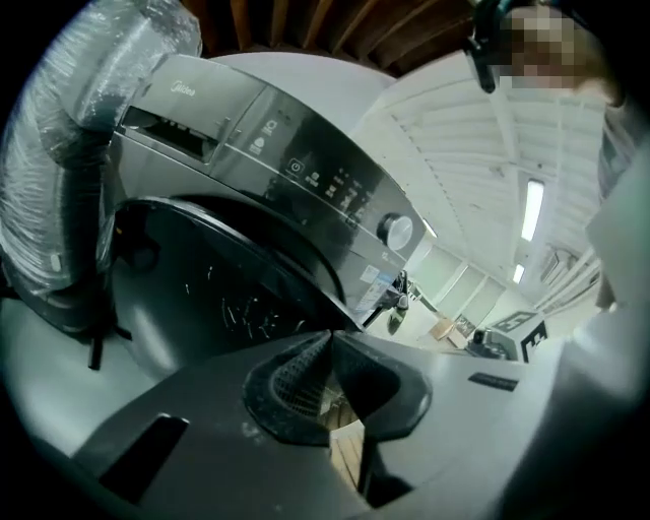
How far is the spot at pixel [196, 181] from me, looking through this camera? 0.136m
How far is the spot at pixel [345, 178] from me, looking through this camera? 0.189m
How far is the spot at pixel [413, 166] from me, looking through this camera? 2.562m
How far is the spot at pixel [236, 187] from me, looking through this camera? 0.155m
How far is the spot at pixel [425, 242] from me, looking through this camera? 5.041m
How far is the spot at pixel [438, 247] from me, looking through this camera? 4.912m
